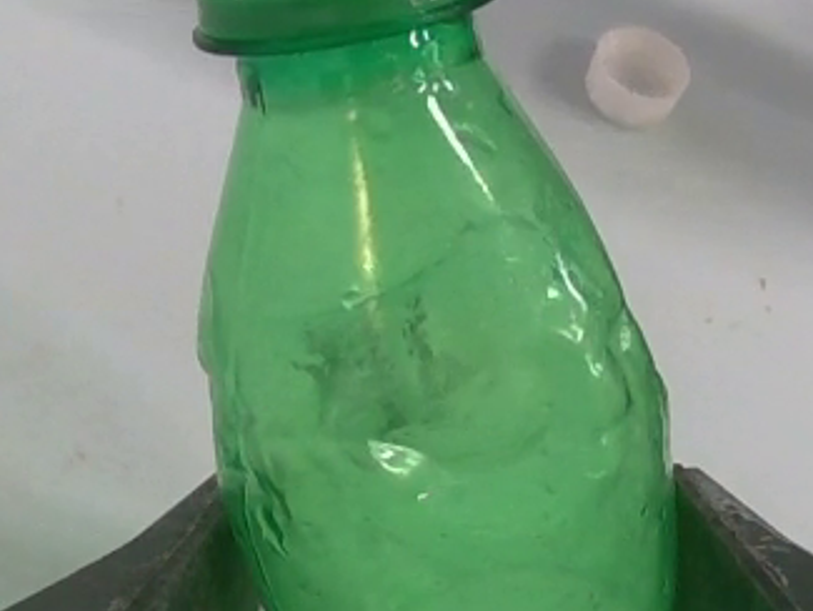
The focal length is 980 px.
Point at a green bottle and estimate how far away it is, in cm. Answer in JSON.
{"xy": [441, 401], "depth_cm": 10.7}
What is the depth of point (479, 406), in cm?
10.7
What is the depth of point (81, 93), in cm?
26.4
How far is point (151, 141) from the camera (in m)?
0.263
